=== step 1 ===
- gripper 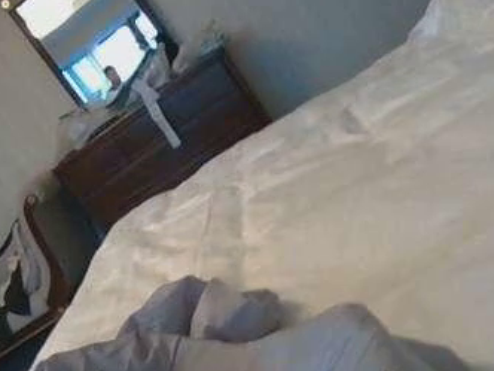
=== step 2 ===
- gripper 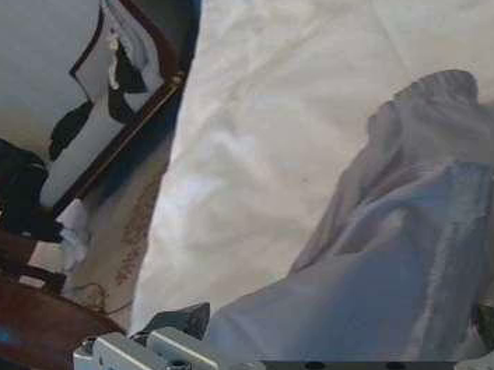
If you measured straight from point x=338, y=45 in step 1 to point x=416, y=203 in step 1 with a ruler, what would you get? 305.4 centimetres.
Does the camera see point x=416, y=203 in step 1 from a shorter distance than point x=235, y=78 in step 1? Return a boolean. True
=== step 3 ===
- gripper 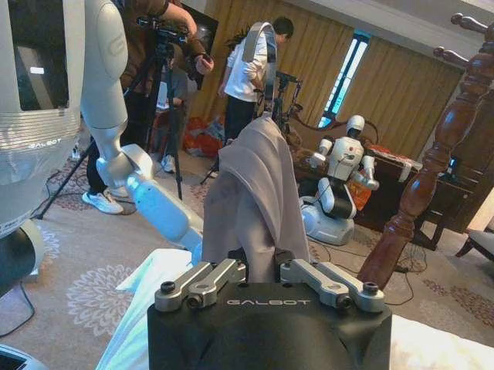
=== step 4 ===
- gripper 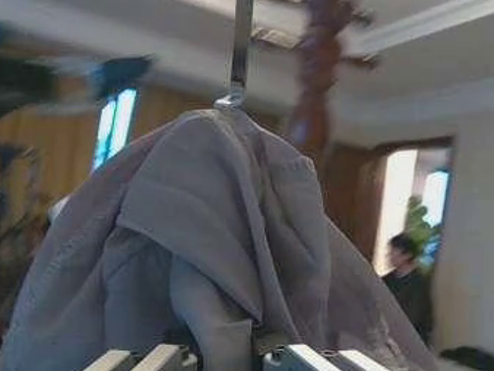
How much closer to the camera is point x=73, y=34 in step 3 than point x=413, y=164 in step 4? 488.0 centimetres.
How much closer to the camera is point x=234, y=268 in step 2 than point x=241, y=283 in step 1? 30.3 centimetres.
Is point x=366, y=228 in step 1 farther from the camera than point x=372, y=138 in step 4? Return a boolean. False
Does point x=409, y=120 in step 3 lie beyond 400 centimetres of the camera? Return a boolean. True
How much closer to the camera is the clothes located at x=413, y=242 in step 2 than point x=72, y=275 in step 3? 119.7 centimetres.
